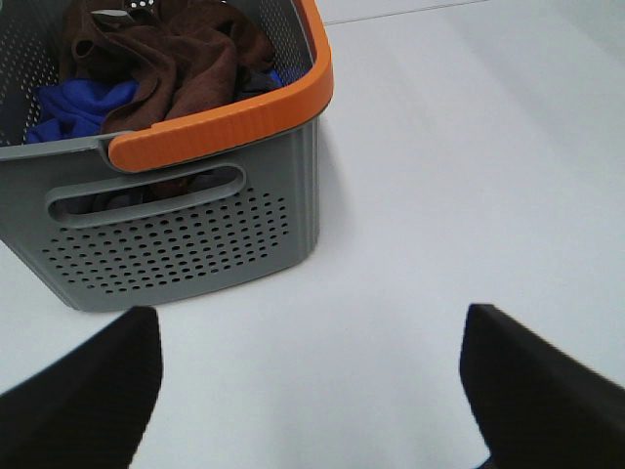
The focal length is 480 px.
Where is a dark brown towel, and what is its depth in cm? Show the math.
Pixel: (183, 51)
Edge pixels: (60, 66), (270, 66)
Apparent span = 270 - 60 = 210 px
True span ≈ 22.2 cm
Distance = focal length * true span / apparent span = 480 * 22.2 / 210 = 50.7 cm
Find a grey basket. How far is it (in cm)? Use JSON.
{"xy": [246, 229], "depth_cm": 35.9}
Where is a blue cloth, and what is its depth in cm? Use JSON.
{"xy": [76, 105], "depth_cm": 45.0}
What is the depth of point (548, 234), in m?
0.443
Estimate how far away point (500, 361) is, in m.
0.101
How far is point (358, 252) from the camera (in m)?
0.439
